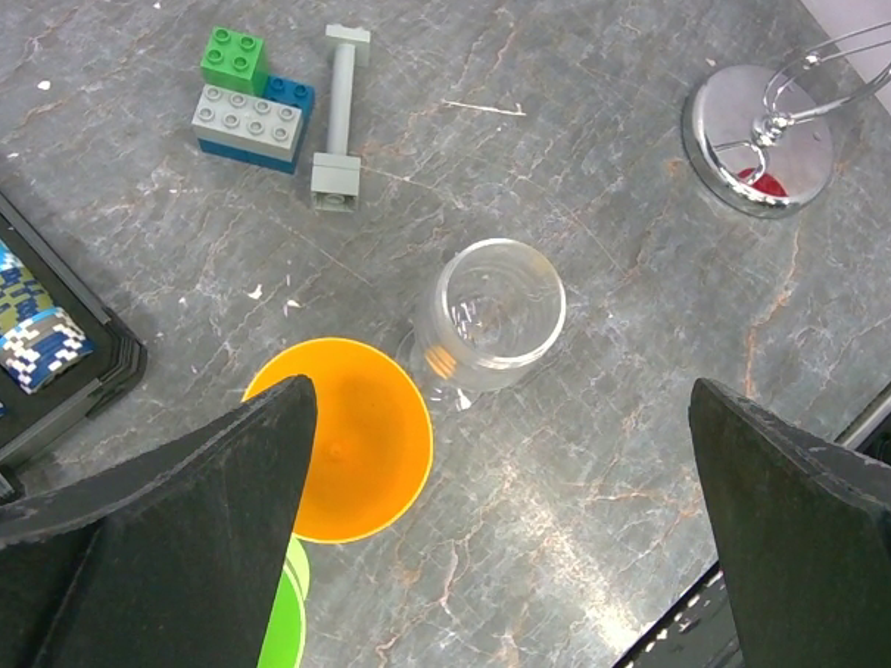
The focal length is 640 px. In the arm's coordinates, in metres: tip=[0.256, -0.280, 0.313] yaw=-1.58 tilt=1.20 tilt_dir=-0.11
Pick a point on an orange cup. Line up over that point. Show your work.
Orange cup: pixel (371, 461)
Spot straight below the gripper: (401, 474)
Error right in the image ~ -0.020 m
Error up in the image ~ 0.006 m
Image right, in the arm's axes = (cos(yaw), sin(yaw)) = (cos(-1.58), sin(-1.58)) = (-0.009, -1.000)
Image up, in the arm's axes = (-sin(yaw), cos(yaw)) = (1.000, -0.009)
Move = error right * image right + error up * image up = -0.020 * (-0.009, -1.000) + 0.006 * (1.000, -0.009) = (0.006, 0.020) m
New position = tip + move = (0.256, -0.280) + (0.006, 0.020) = (0.262, -0.260) m
Length of the move = sqrt(0.006**2 + 0.020**2) = 0.021 m
Lined up before moving (within 0.02 m)? 0.021 >= 0.02, so no
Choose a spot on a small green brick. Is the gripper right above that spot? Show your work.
Small green brick: pixel (231, 65)
Spot straight below the gripper: (401, 474)
Error right in the image ~ -0.124 m
Error up in the image ~ 0.252 m
Image right, in the arm's axes = (cos(yaw), sin(yaw)) = (cos(-1.58), sin(-1.58)) = (-0.009, -1.000)
Image up, in the arm's axes = (-sin(yaw), cos(yaw)) = (1.000, -0.009)
Move = error right * image right + error up * image up = -0.124 * (-0.009, -1.000) + 0.252 * (1.000, -0.009) = (0.253, 0.122) m
New position = tip + move = (0.256, -0.280) + (0.253, 0.122) = (0.509, -0.158) m
Length of the move = sqrt(0.253**2 + 0.122**2) = 0.281 m
Lined up (within 0.02 m)? 0.281 >= 0.02, so no
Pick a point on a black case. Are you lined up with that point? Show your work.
Black case: pixel (41, 414)
Spot straight below the gripper: (401, 474)
Error right in the image ~ -0.196 m
Error up in the image ~ 0.026 m
Image right, in the arm's axes = (cos(yaw), sin(yaw)) = (cos(-1.58), sin(-1.58)) = (-0.009, -1.000)
Image up, in the arm's axes = (-sin(yaw), cos(yaw)) = (1.000, -0.009)
Move = error right * image right + error up * image up = -0.196 * (-0.009, -1.000) + 0.026 * (1.000, -0.009) = (0.028, 0.196) m
New position = tip + move = (0.256, -0.280) + (0.028, 0.196) = (0.284, -0.084) m
Length of the move = sqrt(0.028**2 + 0.196**2) = 0.198 m
Lined up (within 0.02 m)? 0.198 >= 0.02, so no
